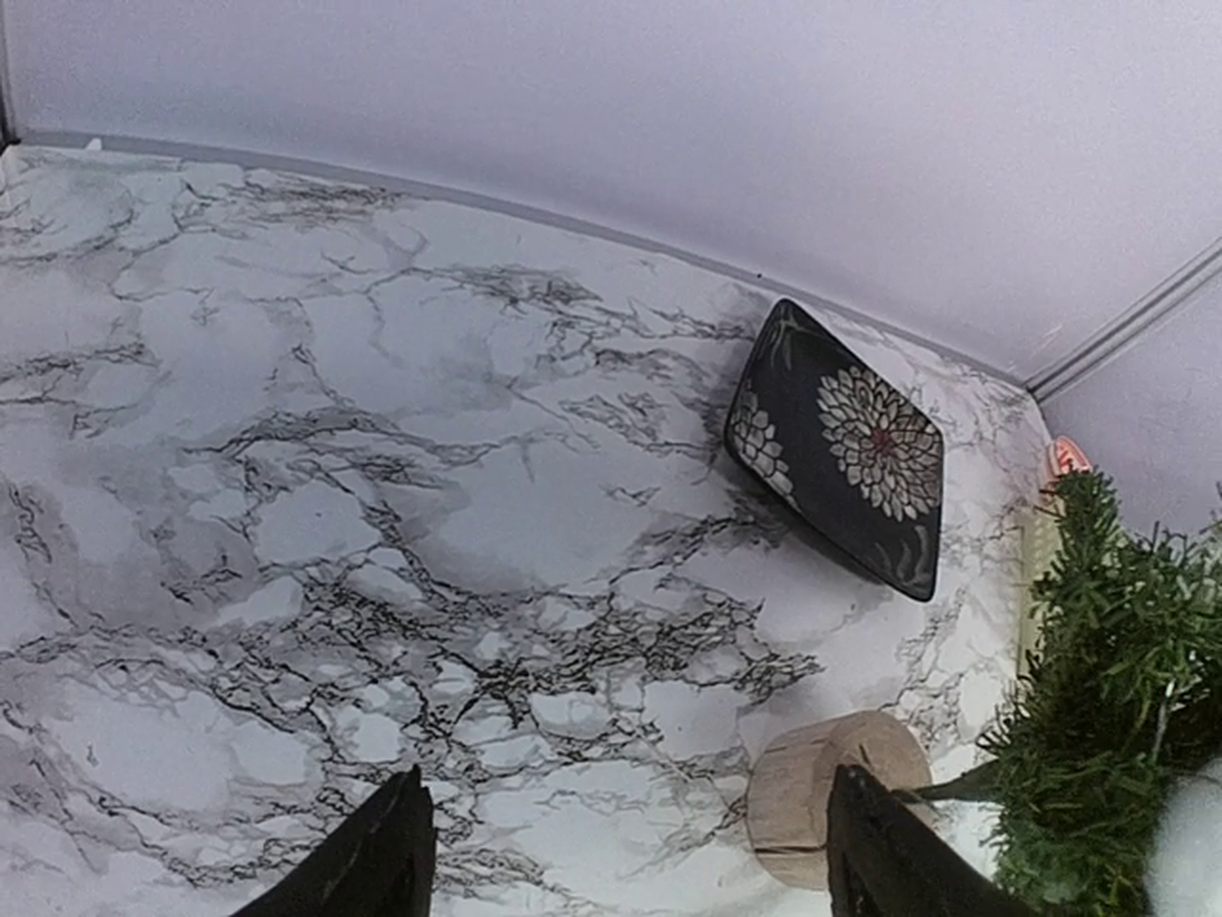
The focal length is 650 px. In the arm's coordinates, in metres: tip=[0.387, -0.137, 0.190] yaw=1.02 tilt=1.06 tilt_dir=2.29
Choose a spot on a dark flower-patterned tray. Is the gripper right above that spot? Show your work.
Dark flower-patterned tray: pixel (842, 447)
Where the gripper would land: (421, 811)
Error right in the picture ≈ 0.271 m
Error up in the picture ≈ 0.252 m
Picture right, in the arm's axes = (cos(yaw), sin(yaw)) = (cos(1.02), sin(1.02)) = (0.523, 0.852)
Picture up, in the arm's axes = (-sin(yaw), cos(yaw)) = (-0.852, 0.523)
Move = error right × picture right + error up × picture up = 0.271 × (0.523, 0.852) + 0.252 × (-0.852, 0.523) = (-0.073, 0.363) m
Goal = tip + move = (0.387, -0.137) + (-0.073, 0.363) = (0.314, 0.226) m
Distance to move = √((-0.073)² + 0.363²) = 0.370 m
Lined up (within 0.02 m)? 0.370 ≥ 0.02, so no
